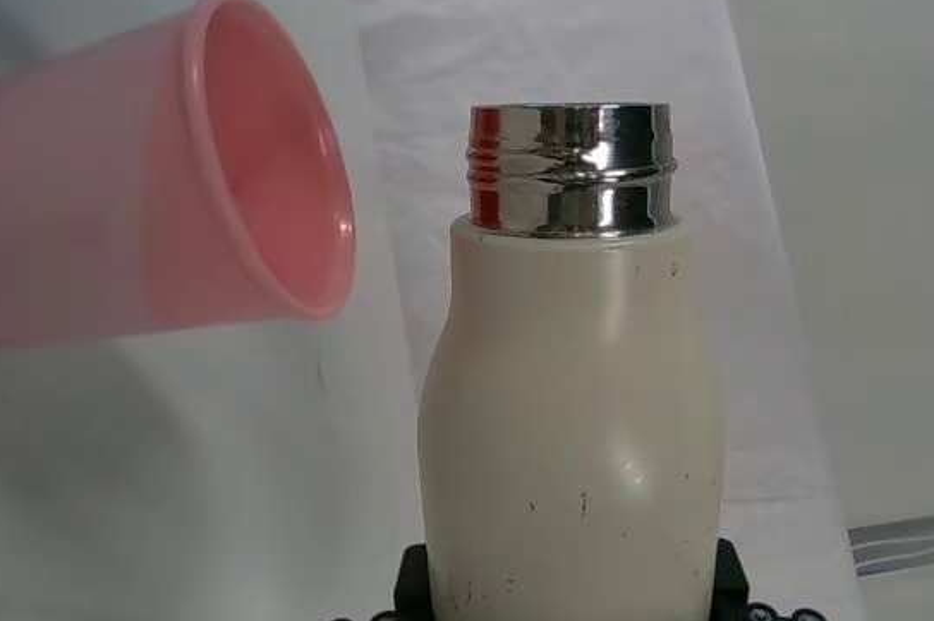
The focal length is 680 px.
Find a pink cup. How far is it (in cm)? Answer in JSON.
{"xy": [179, 180], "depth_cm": 11.1}
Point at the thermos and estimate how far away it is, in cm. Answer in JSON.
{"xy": [572, 457], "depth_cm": 11.8}
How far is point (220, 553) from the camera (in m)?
0.232
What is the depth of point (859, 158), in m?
0.779
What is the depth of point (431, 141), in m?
0.587
